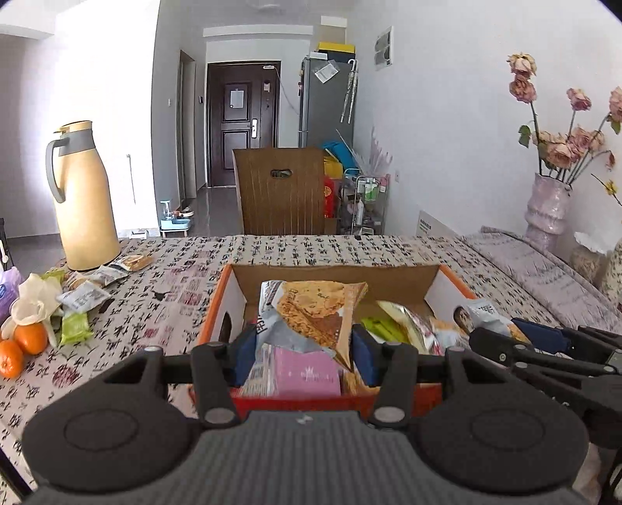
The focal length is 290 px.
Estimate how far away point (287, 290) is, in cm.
16.1
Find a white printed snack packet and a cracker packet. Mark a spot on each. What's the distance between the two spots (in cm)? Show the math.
White printed snack packet: at (87, 295), depth ≈ 35.5 cm
Cracker packet: at (303, 316), depth ≈ 14.8 cm
Offset in the image plane ≈ 33.7 cm
Depth offset = 35.5 − 14.8 = 20.7 cm
Distance = √(offset in the image plane² + depth offset²) = √(33.7² + 20.7²) = 39.5 cm
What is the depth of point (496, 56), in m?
0.753
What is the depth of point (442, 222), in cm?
135.2
